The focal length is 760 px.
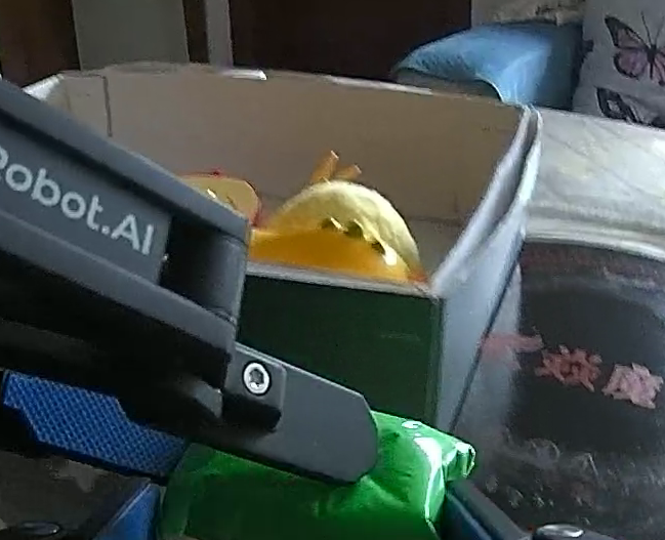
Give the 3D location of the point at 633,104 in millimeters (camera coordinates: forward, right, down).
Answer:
(1481, 630, -351)

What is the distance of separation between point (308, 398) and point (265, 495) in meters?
0.020

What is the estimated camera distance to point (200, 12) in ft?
8.303

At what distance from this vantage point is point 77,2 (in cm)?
274.4

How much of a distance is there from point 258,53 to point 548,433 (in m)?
2.445

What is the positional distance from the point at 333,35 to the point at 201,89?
2.193 metres

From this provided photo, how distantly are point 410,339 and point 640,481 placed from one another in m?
0.100

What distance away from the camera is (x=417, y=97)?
36.3 centimetres

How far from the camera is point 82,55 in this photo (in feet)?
9.517

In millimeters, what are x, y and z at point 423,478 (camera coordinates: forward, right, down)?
(129, 16, 36)

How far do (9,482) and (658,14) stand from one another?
62.00 inches

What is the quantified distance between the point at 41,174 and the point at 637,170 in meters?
0.460

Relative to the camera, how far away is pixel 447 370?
0.717 ft

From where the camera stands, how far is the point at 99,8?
2709 mm

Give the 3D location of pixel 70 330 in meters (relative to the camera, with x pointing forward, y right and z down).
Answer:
(0.086, -0.031, 0.007)

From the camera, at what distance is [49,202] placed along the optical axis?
0.078 metres

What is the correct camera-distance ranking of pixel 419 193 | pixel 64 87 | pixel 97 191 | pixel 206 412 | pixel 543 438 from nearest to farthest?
1. pixel 97 191
2. pixel 206 412
3. pixel 543 438
4. pixel 419 193
5. pixel 64 87

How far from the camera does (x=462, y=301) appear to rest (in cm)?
21.6

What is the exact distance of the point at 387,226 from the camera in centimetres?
27.0

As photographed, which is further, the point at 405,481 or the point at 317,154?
the point at 317,154

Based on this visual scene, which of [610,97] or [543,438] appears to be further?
[610,97]

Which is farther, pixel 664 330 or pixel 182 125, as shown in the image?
pixel 182 125

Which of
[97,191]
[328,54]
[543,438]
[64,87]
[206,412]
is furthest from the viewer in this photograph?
[328,54]
